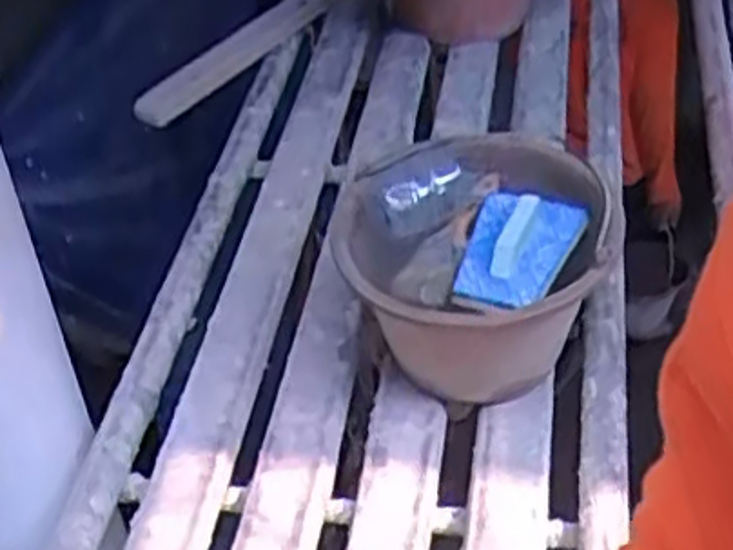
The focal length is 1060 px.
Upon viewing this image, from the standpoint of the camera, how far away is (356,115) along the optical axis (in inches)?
52.96

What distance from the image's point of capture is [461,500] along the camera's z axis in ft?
3.06

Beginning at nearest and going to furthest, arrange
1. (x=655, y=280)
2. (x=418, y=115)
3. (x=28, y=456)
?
(x=28, y=456) → (x=418, y=115) → (x=655, y=280)

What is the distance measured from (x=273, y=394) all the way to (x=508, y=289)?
0.26 m

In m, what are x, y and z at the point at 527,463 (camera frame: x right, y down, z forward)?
(0.141, 0.166, 0.935)

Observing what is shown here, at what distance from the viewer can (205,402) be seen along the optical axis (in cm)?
100.7

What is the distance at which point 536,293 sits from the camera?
0.88m

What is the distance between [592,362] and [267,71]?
2.089 feet

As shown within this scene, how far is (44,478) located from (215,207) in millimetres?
370

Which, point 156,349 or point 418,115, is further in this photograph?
point 418,115

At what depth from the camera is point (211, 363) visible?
1036mm

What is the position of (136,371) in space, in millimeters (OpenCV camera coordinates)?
(-228, 96, 1056)

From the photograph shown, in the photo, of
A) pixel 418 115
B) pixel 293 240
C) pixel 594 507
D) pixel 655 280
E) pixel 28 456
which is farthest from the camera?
pixel 655 280

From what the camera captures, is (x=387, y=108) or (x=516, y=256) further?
(x=387, y=108)

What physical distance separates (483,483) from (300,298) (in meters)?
0.28

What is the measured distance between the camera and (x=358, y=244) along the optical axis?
93.7cm

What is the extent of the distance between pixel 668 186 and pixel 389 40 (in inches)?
64.14

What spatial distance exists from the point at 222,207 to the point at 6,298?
396 millimetres

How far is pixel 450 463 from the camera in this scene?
938 millimetres

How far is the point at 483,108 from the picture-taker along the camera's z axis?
4.396 ft

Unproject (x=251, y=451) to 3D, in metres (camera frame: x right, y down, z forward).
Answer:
(-0.106, 0.162, 0.977)

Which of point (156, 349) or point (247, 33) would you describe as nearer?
point (156, 349)

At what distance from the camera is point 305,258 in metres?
1.12
